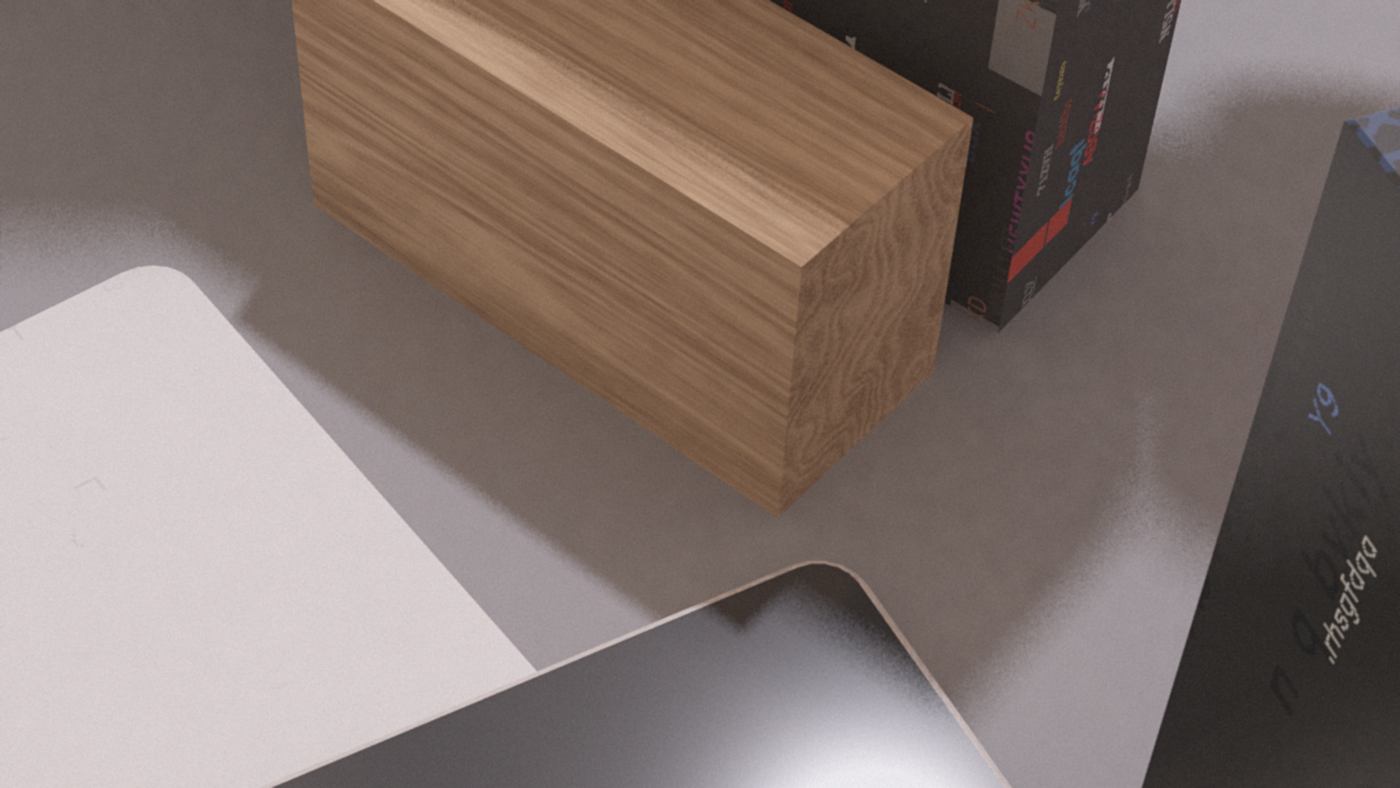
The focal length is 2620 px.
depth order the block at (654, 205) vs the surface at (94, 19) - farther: the surface at (94, 19)
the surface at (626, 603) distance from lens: 0.519 m
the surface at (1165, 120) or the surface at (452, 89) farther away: the surface at (1165, 120)
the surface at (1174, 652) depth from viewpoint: 0.516 m
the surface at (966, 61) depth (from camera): 0.523 m
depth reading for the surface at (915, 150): 0.499 m
